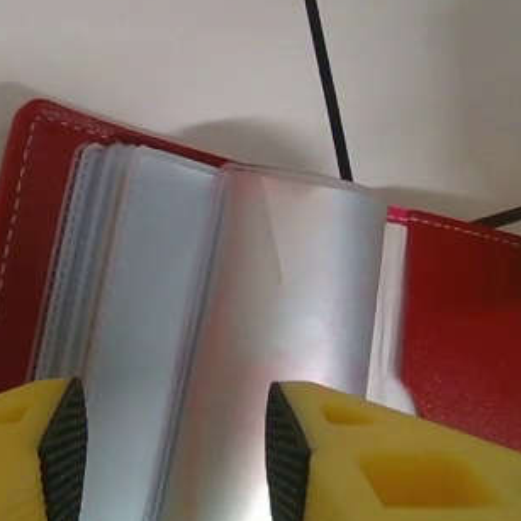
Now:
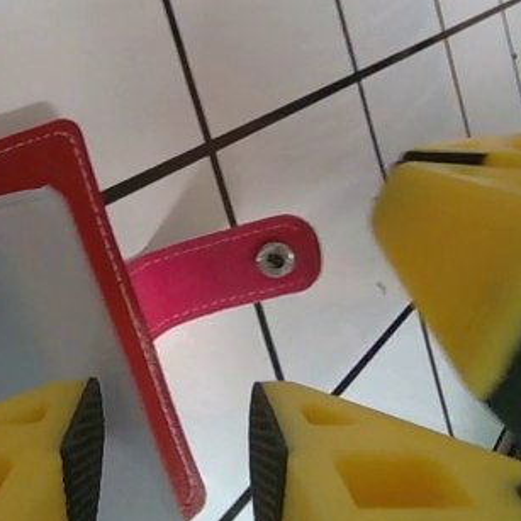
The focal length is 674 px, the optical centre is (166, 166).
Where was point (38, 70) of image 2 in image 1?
[458, 102]
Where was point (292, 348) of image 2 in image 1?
out of view
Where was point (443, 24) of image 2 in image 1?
out of view
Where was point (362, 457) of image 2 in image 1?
on the gripper
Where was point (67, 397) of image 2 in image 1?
on the gripper
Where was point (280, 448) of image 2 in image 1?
on the gripper
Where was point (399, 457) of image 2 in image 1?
on the gripper
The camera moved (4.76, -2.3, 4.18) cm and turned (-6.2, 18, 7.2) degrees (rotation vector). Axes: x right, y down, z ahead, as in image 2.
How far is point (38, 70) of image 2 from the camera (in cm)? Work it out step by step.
Same point in image 1: (458, 102)
Lens distortion: small
With the camera's turn undone = (458, 102) rotated by (6.2, -18, -7.2) degrees = (219, 14)
Disparity in x = 219 - 38 = 181 px
Pixels from centre = 219 - 166 = 53 px
Depth = (focal length × move right - pixels from centre × move ahead) / disparity = (674 × 4.76 - 53 × 4.18) / 181 = (3208.24 - 221.54) / 181 = 2986.7 / 181 = 16.5 cm
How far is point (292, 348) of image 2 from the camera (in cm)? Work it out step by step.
Same point in image 1: out of view, so can't triangulate
Depth ≈ 22.2 cm
